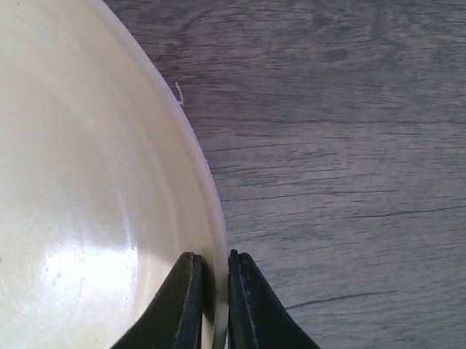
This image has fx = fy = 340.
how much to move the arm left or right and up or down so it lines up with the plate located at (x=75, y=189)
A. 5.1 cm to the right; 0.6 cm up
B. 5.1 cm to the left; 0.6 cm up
B.
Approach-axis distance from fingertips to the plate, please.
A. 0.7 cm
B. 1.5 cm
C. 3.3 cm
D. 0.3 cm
C.
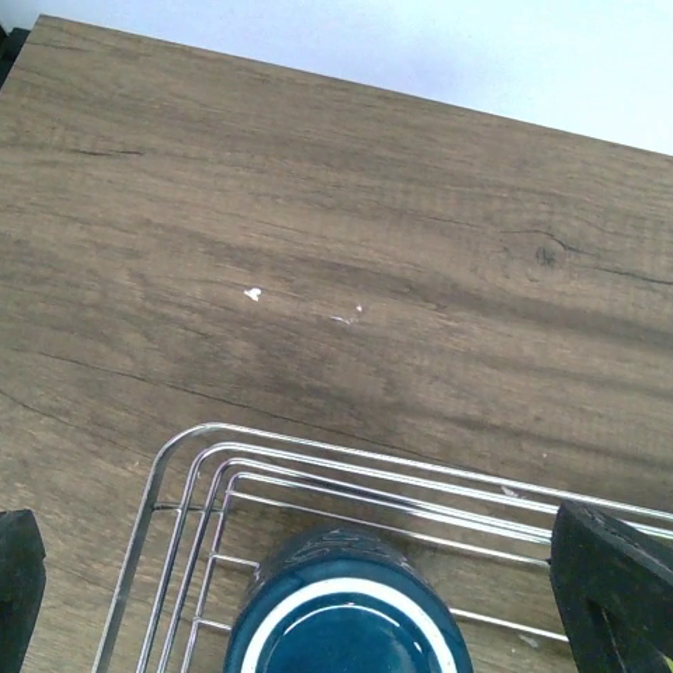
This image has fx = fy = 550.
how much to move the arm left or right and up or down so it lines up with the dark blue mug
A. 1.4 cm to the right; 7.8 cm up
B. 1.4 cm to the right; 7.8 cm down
B.
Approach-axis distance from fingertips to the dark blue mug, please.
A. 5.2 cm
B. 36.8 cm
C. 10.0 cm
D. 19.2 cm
A.
